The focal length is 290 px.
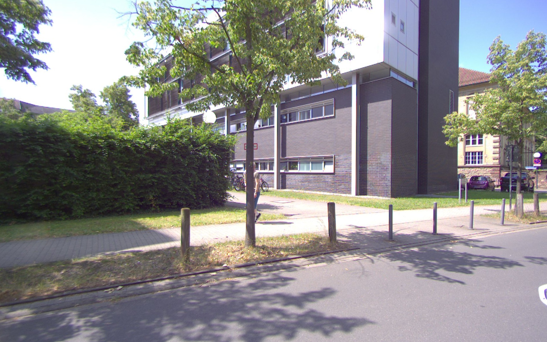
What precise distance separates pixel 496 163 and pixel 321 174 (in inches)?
1112

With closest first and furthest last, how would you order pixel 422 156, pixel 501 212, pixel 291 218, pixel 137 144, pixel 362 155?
pixel 291 218 → pixel 137 144 → pixel 501 212 → pixel 362 155 → pixel 422 156

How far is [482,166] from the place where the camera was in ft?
120

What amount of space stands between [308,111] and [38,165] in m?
17.1

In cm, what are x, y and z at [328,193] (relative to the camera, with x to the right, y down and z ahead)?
(332, 129, 1731)

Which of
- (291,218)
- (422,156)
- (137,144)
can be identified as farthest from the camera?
(422,156)

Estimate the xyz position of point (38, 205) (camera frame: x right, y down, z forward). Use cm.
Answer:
(-737, 106, 903)

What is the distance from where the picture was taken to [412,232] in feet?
23.7

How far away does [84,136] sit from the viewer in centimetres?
908

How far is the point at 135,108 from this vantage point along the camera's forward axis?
5583 centimetres

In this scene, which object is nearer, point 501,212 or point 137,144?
point 137,144

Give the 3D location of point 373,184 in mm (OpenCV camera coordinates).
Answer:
(6213, 794, 17934)

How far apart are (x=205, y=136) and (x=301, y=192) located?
8355mm

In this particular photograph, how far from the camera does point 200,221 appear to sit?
8.11 metres

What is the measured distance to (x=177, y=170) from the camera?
11537 mm

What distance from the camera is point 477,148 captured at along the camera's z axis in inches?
1465

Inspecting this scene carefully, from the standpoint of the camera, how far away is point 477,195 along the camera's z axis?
17.5m

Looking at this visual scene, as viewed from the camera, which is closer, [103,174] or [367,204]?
[103,174]

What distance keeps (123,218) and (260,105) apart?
194 inches

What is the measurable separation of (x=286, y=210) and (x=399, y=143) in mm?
11146

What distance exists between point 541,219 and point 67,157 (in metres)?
15.4

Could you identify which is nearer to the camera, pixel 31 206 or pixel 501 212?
pixel 31 206

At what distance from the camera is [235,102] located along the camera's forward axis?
5810mm
